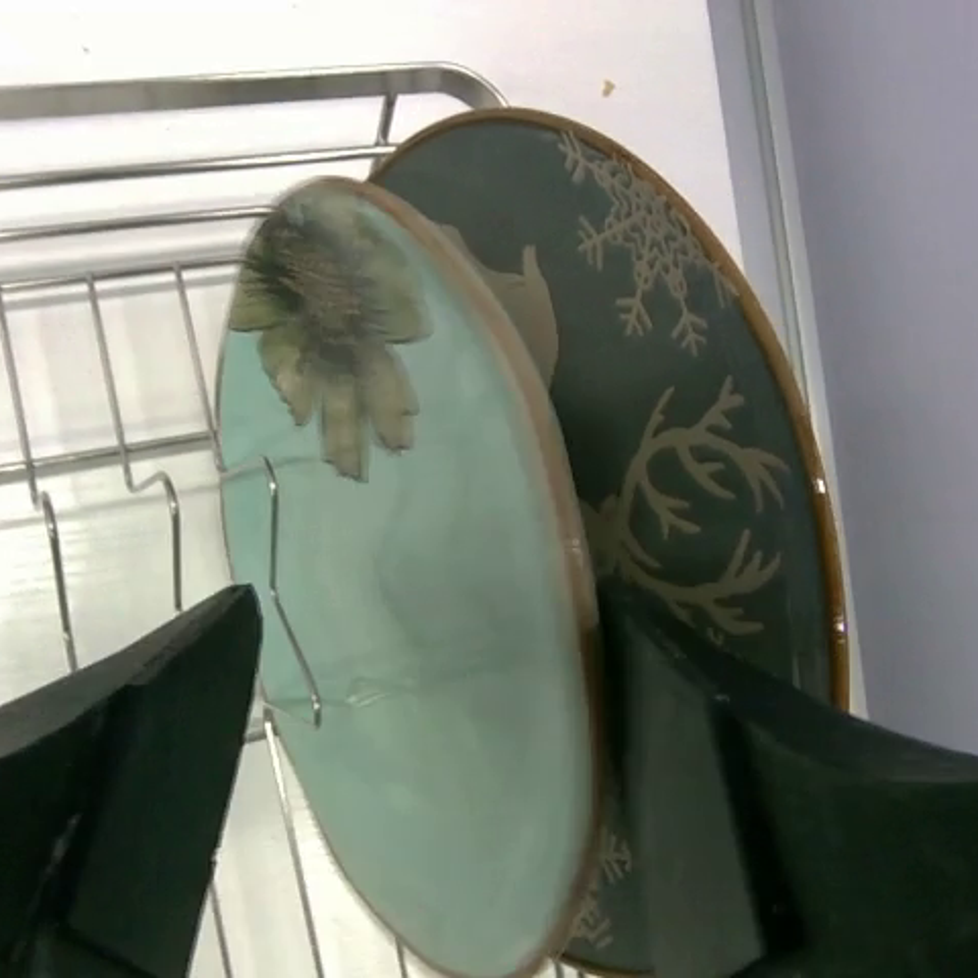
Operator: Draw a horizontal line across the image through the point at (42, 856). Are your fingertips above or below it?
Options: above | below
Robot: above
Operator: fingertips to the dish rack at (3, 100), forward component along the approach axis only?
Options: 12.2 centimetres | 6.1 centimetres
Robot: 12.2 centimetres
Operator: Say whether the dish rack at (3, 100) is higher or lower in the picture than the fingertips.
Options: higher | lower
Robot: higher
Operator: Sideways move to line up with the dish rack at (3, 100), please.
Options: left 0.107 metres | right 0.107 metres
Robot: left 0.107 metres
